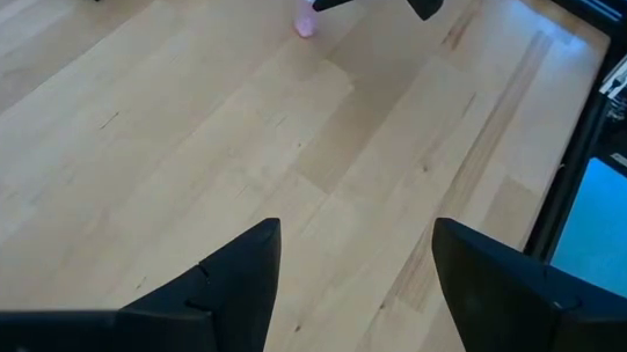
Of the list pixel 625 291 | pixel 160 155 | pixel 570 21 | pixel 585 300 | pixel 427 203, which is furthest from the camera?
pixel 625 291

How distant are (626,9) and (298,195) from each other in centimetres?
51.9

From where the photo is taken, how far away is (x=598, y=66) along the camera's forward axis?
0.48m

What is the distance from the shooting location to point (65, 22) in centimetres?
38.5

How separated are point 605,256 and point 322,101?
4.829 ft

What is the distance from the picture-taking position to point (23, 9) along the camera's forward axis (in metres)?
0.38

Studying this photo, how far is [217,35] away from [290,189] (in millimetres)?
193

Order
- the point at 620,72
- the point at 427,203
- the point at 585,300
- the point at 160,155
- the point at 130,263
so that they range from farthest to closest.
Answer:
1. the point at 620,72
2. the point at 427,203
3. the point at 160,155
4. the point at 130,263
5. the point at 585,300

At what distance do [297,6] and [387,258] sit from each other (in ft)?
0.98

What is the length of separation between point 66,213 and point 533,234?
1.452 ft

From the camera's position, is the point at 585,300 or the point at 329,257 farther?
the point at 329,257

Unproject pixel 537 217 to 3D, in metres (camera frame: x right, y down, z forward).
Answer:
(0.236, 0.043, 0.389)

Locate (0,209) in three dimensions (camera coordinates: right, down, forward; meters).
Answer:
(-0.259, 0.027, 0.312)

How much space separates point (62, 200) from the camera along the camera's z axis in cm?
32.2

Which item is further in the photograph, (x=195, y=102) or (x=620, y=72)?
(x=620, y=72)

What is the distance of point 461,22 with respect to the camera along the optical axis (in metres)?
0.47

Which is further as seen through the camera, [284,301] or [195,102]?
[195,102]

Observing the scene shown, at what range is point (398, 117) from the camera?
0.41m

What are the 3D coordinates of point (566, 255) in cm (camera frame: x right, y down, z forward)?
(90.9, 28.6, 132.0)

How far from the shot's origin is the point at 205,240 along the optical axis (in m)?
0.33

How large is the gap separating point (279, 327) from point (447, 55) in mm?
360

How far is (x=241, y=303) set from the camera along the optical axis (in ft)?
0.25

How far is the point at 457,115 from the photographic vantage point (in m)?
0.42
